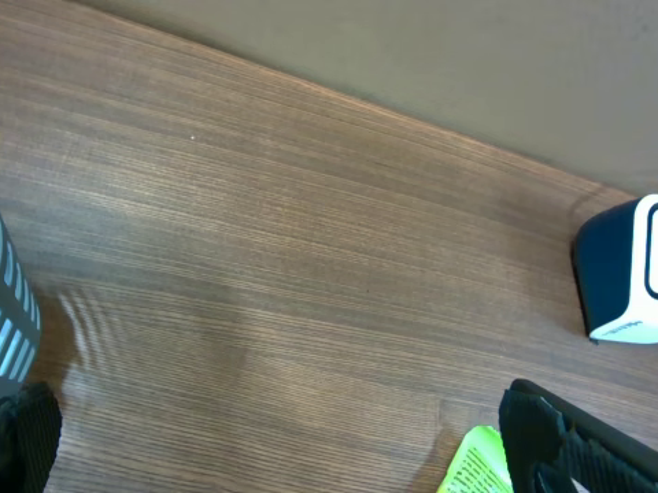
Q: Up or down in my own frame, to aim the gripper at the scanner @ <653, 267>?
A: Down
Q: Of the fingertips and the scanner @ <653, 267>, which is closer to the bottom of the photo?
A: The fingertips
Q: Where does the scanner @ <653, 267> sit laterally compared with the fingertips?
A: 0.313 m to the right
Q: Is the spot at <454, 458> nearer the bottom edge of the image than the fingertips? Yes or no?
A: Yes
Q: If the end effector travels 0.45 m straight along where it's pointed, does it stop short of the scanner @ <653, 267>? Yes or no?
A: No
